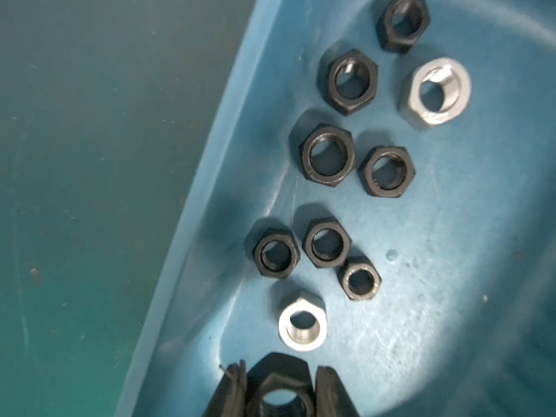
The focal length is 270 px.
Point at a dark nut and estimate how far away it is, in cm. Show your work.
Pixel: (352, 78)
Edge pixels: (327, 82), (376, 82)
Apparent span = 376 − 327 = 49 px
True span ≈ 2.0 cm
Distance from the camera = focal length × true span / apparent span = 270 × 2.0 / 49 = 11.0 cm
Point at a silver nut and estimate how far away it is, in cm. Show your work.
Pixel: (445, 72)
Edge pixels: (419, 68), (451, 119)
Apparent span = √((451 − 419)² + (119 − 68)²) = 60 px
True span ≈ 2.4 cm
Distance from the camera = focal length × true span / apparent span = 270 × 2.4 / 60 = 10.8 cm
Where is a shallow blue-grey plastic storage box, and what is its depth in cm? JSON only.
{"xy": [504, 361], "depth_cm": 13.2}
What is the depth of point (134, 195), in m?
0.138
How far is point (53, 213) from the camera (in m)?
0.142
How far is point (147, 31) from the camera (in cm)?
12.4
